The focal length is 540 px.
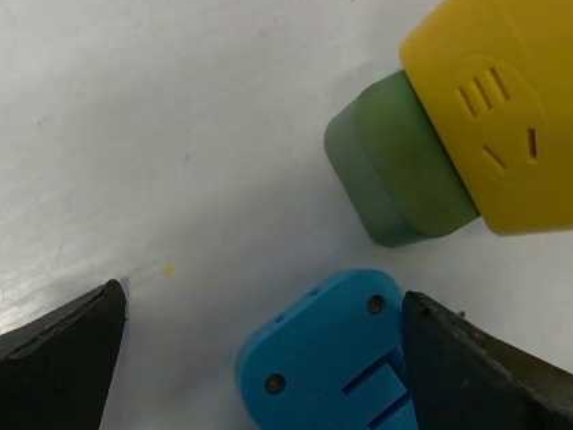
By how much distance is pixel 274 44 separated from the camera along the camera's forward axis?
170 mm

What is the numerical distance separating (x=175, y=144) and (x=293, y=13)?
57mm

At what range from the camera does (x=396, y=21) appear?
17.8cm

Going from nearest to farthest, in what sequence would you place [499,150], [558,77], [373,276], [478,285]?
[558,77], [499,150], [373,276], [478,285]

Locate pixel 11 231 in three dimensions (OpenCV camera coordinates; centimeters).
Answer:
(-7.7, 0.5, 14.9)

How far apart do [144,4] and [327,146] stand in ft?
0.23

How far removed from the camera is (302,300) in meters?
0.15

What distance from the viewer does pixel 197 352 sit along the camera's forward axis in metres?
0.15

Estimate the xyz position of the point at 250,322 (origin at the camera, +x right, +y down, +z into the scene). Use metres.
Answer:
(-0.011, 0.032, 0.159)

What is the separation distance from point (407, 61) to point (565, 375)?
0.276 ft

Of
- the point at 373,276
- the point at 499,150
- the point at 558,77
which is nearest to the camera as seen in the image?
the point at 558,77

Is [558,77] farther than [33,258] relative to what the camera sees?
No

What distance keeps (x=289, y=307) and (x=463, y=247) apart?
6.1cm

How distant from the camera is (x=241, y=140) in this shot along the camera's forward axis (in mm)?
164

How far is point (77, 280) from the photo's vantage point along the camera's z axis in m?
0.15

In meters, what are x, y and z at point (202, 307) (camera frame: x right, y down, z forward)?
(-0.025, 0.027, 0.157)

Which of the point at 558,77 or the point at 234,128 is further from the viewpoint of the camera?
the point at 234,128

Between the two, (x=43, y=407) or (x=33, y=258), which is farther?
(x=33, y=258)

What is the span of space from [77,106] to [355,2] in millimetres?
93

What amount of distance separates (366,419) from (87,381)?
7.3 cm

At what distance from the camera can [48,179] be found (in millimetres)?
152

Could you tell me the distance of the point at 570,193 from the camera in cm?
10.8

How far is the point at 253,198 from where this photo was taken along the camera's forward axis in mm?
163
